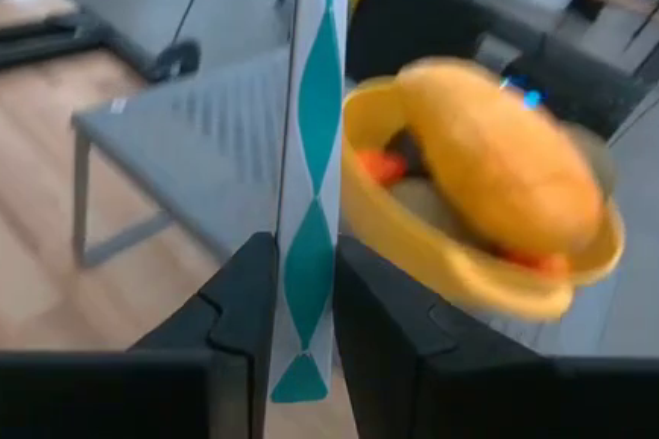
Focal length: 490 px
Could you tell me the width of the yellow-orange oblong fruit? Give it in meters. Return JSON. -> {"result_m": 0.060}
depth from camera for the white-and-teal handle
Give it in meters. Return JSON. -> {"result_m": 0.095}
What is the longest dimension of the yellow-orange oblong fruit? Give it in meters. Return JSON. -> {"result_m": 0.117}
